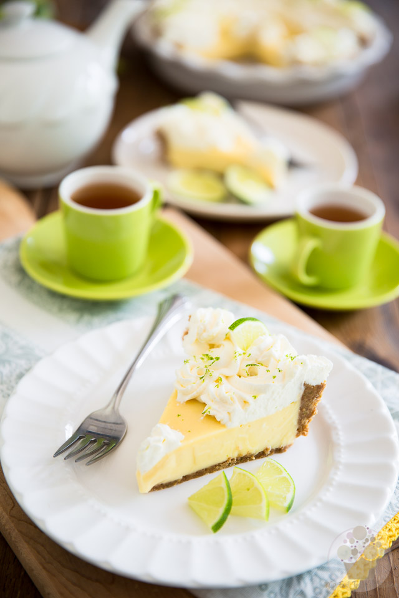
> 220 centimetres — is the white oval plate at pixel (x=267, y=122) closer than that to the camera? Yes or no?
yes
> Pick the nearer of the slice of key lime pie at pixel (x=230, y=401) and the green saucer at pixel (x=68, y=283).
the slice of key lime pie
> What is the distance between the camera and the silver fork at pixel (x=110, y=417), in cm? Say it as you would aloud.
fifty-four centimetres
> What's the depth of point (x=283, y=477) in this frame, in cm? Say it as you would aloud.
fifty-one centimetres
